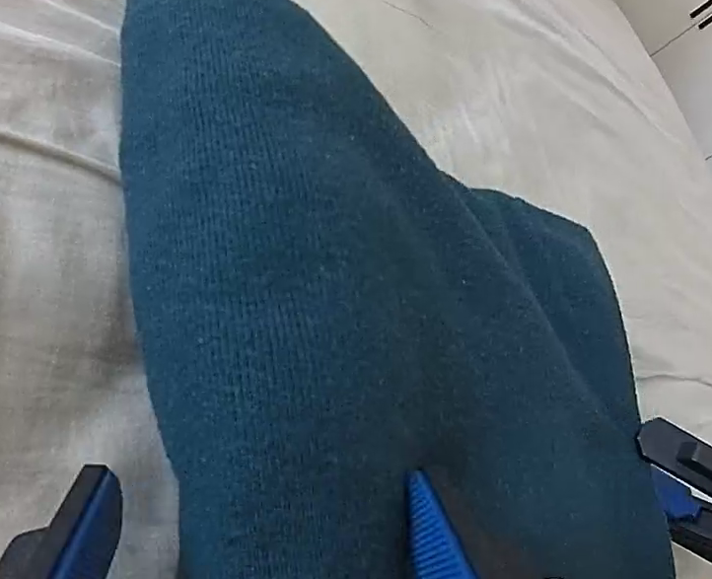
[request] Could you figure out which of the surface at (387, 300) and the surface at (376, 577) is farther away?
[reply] surface at (387, 300)
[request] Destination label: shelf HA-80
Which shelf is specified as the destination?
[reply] Shelf HA-80
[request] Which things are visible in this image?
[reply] A dark teal knit fabric item, a pale cloth surface, black and blue gripper fingers, and part of a white surface with dark fittings in the corner are visible.
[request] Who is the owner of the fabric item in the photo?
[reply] The photo does not show who owns it.
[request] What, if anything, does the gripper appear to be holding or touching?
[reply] The gripper appears to be touching a piece of dark teal fabric, although a firm grasp cannot be confirmed.
